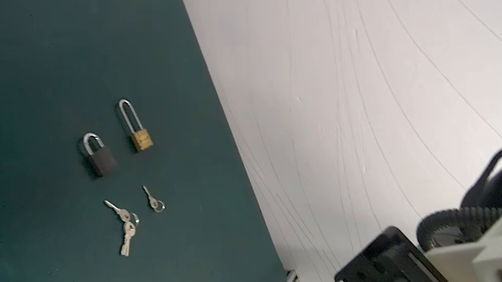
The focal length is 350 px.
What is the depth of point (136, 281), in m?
0.421
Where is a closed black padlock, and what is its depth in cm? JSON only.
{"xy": [99, 157], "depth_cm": 42.3}
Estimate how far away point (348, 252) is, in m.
0.748
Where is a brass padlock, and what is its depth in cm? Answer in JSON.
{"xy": [138, 132], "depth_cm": 49.5}
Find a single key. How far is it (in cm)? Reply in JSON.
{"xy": [153, 201], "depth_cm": 48.9}
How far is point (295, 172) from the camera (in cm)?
77.8
